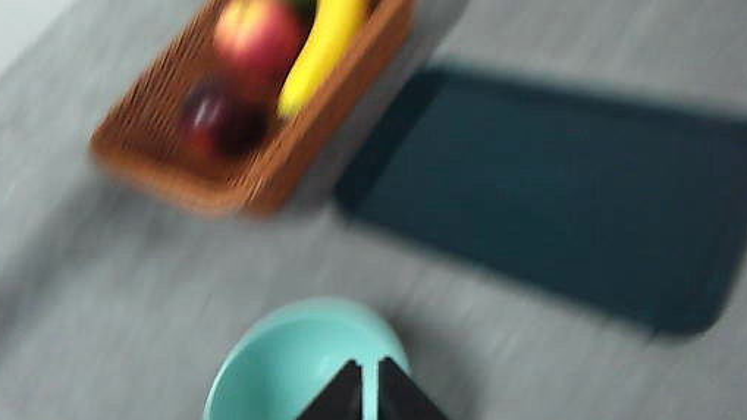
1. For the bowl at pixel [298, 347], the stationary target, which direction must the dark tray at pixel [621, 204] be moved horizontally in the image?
Left
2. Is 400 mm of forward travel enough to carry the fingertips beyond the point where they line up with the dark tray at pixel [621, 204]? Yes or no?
Yes
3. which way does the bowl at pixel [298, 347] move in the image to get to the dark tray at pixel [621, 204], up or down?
Up
